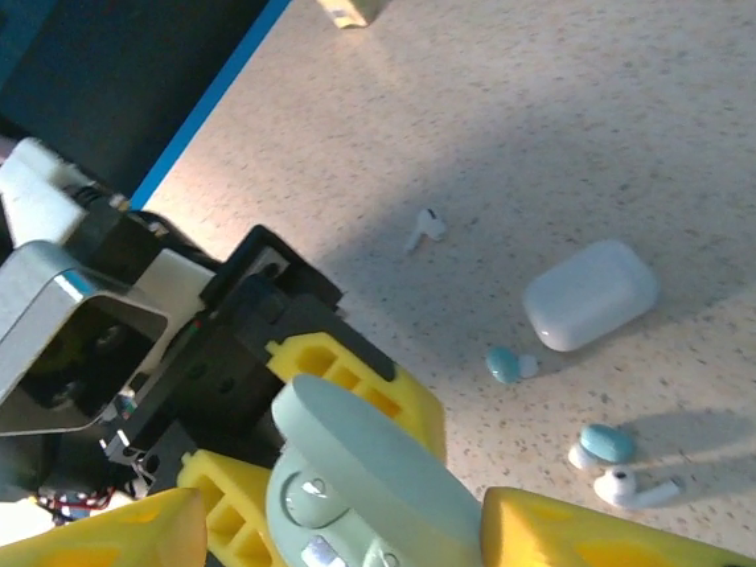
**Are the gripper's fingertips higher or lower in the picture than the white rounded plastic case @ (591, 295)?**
Lower.

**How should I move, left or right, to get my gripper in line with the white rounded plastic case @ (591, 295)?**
Right.

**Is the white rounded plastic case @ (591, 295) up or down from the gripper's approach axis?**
Down.

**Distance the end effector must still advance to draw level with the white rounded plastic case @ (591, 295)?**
164 millimetres.

